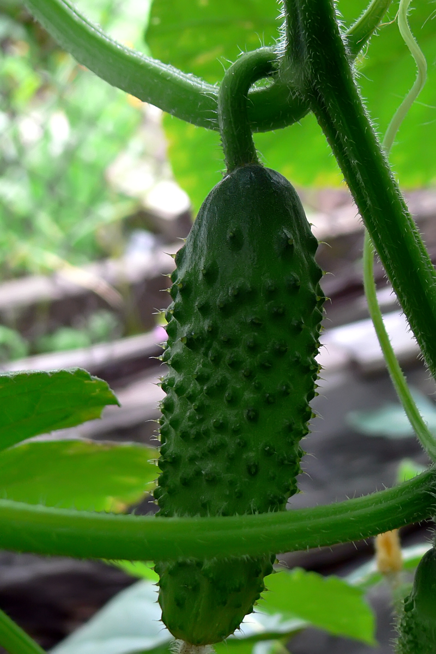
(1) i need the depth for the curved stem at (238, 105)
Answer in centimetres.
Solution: about 19.6 centimetres
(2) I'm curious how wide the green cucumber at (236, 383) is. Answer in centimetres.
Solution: about 3.0 centimetres
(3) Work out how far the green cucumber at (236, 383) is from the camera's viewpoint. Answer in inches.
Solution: about 7.7 inches
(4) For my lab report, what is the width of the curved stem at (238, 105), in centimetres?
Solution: about 0.6 centimetres
